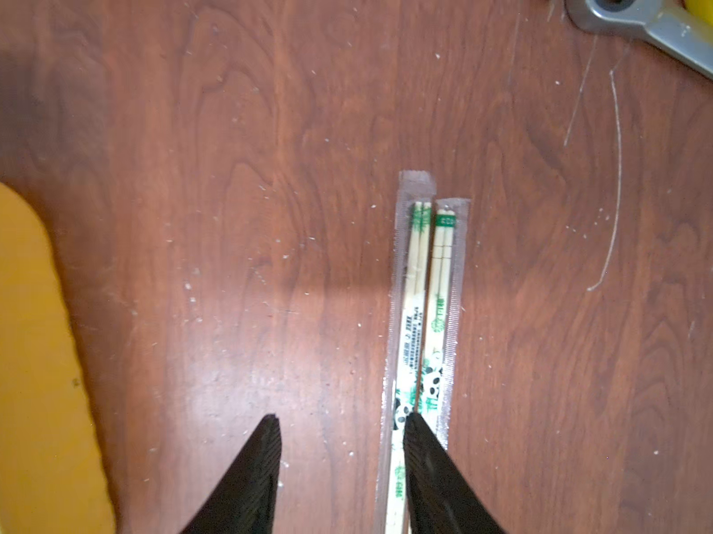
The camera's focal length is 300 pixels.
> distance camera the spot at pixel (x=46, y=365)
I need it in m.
It's 0.139 m away.
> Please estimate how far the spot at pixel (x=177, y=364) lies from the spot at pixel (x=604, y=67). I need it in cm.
It's about 28.1 cm.
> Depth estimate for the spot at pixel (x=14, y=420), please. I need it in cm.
Looks like 11.8 cm.
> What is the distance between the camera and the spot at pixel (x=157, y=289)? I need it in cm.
It's 15.8 cm away.
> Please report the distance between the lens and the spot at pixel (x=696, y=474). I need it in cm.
The depth is 20.2 cm.
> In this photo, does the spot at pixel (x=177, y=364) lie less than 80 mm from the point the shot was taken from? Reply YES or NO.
NO
